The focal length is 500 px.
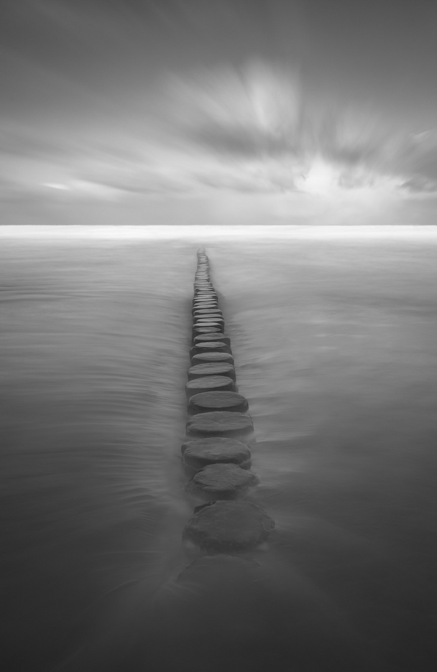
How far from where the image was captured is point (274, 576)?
1165mm

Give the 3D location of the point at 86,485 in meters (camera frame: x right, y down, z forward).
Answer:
(-0.44, 0.50, 1.65)

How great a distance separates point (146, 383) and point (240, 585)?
6.25 ft

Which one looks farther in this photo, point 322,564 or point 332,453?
point 332,453

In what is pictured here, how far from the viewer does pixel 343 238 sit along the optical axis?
78.6 feet

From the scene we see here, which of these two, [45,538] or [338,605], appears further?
[45,538]

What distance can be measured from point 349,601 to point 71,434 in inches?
53.1

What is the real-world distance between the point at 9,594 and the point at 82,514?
368 millimetres

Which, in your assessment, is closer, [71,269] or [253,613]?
[253,613]

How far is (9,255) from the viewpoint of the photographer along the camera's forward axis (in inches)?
503

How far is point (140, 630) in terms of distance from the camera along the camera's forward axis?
102cm

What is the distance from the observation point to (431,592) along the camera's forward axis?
1.11m

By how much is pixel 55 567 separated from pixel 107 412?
1.19 metres

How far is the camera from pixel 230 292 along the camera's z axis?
22.5ft

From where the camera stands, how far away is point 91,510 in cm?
148

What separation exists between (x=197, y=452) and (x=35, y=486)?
1.76ft

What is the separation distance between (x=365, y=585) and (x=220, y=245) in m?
17.5

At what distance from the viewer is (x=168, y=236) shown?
2864 centimetres

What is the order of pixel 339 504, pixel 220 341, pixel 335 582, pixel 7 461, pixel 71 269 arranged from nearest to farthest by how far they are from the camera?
pixel 335 582, pixel 339 504, pixel 7 461, pixel 220 341, pixel 71 269

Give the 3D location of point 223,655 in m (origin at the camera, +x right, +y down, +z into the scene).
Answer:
(0.01, 0.61, 0.94)

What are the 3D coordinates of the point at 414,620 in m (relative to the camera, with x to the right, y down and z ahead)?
(0.41, 0.59, 1.03)

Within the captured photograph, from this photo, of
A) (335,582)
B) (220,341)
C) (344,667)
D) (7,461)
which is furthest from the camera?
(220,341)

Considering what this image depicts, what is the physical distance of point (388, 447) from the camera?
1941 millimetres
